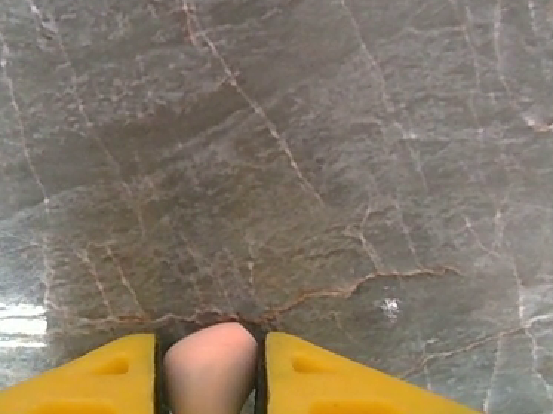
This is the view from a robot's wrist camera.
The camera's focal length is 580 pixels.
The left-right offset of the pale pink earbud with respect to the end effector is 0.1 centimeters to the left.
